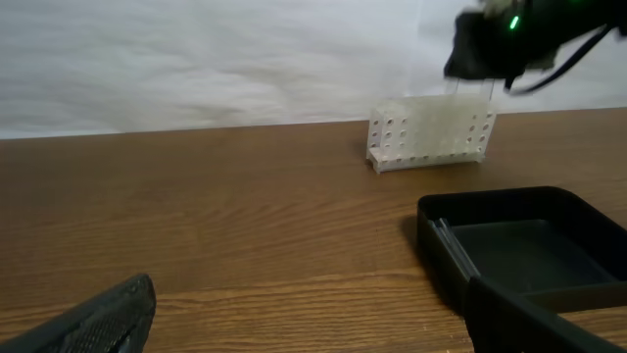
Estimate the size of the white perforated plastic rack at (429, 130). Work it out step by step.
True size ≈ 18.8 cm
Edges: (368, 137), (493, 124)
Size in the image = √((493 - 368)² + (137 - 124)²) = 126 px
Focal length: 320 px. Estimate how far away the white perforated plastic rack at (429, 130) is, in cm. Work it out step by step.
Depth = focal length × true size / size in the image = 320 × 18.8 / 126 = 47.7 cm
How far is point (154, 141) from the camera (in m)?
0.574
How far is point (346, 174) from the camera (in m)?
0.478
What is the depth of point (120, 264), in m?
0.327
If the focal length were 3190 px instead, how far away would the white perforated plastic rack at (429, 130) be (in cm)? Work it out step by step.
Depth = focal length × true size / size in the image = 3190 × 18.8 / 126 = 476.0 cm
